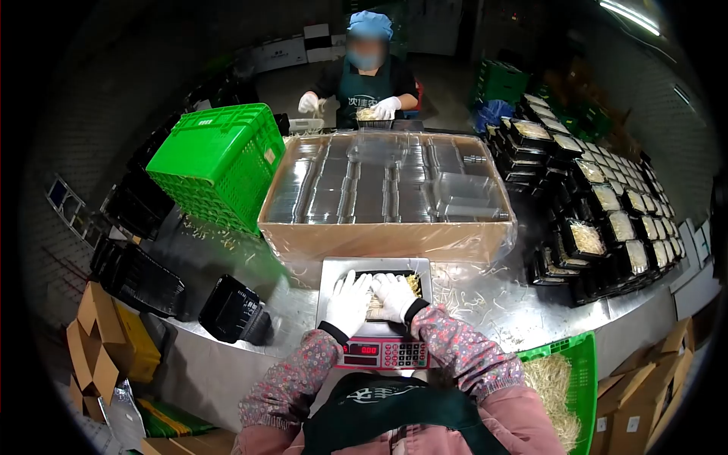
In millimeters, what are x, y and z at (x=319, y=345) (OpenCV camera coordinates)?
(-101, 227, 388)

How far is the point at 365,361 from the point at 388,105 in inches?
37.87

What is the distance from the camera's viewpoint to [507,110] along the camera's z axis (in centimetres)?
211.1

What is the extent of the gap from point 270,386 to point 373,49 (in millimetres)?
1170

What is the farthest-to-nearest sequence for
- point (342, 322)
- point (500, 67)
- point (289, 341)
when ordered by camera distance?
point (500, 67) → point (289, 341) → point (342, 322)

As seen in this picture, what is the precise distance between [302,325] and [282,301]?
0.104m

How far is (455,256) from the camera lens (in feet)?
2.279

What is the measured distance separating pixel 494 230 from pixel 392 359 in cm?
44.9

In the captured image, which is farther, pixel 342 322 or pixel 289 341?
pixel 289 341

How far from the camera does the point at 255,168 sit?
70.8cm

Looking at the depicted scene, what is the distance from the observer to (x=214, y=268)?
0.741 m

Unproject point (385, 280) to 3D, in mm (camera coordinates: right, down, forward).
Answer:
(28, 126, 518)

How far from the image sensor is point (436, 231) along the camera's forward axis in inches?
23.87

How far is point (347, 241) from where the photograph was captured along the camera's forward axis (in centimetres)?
62.9

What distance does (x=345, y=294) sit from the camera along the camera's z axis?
1.621 feet

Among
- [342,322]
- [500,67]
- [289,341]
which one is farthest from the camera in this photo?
[500,67]

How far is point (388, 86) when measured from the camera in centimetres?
103.0

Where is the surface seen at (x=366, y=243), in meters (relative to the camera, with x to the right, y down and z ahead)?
(-0.018, 0.051, 0.634)

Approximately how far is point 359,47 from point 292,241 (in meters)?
0.851

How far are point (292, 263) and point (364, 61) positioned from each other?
2.962 ft

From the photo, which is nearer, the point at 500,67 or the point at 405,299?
the point at 405,299

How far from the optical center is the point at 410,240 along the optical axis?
2.080 ft
